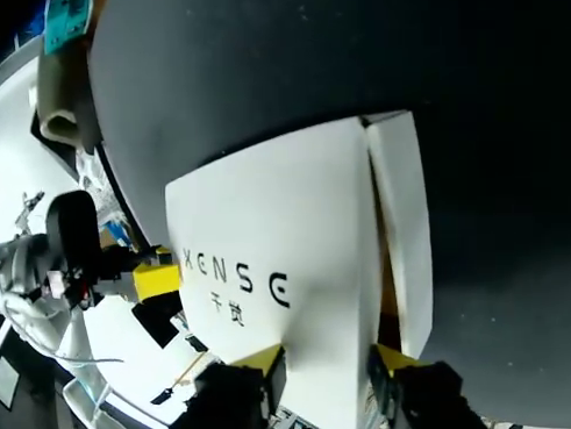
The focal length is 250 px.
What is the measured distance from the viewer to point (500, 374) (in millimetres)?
99

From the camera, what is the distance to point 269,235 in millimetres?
107

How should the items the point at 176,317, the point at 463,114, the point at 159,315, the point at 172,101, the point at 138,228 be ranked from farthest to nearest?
the point at 176,317, the point at 159,315, the point at 138,228, the point at 172,101, the point at 463,114

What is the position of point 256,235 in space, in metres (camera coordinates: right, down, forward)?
(-0.014, 0.010, 0.114)

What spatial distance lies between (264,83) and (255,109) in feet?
0.064

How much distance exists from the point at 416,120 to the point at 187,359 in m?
3.657

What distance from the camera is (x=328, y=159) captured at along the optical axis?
0.080 meters

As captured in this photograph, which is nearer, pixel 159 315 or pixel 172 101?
pixel 172 101

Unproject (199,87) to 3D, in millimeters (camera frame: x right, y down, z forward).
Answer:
(-70, -101, 165)

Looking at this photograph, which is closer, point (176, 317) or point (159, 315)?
point (159, 315)

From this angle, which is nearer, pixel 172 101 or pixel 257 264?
pixel 257 264

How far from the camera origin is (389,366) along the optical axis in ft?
0.236

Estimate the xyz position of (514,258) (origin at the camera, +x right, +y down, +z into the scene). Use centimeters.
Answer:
(10.5, 1.6, 7.4)

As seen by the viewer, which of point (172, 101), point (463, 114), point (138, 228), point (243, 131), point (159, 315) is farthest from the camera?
point (159, 315)

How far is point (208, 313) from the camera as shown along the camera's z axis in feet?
0.576

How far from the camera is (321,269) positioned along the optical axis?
8.9 cm

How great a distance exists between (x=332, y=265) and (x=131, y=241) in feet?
4.844

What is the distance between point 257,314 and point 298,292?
0.039 m

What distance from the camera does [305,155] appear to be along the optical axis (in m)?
0.087

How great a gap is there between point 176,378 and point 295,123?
3.746 meters

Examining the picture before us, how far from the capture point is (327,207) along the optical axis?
8.3cm

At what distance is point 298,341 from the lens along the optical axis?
0.104 metres

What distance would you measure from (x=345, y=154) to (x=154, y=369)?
3.738 meters
